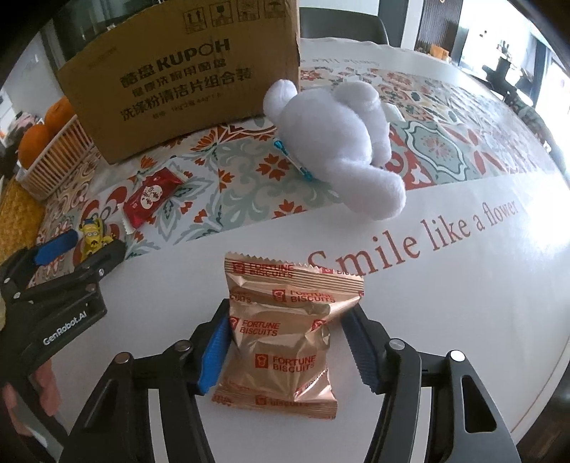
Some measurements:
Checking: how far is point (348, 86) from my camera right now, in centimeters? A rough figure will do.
It's 12 cm away.
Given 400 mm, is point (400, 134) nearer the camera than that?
Yes.
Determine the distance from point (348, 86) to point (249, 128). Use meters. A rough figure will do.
I get 0.11 m.
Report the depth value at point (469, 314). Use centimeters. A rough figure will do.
About 11 cm from the camera.
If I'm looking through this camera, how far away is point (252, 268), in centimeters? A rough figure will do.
Depth: 10 cm.
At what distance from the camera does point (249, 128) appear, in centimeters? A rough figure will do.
It's about 20 cm away.
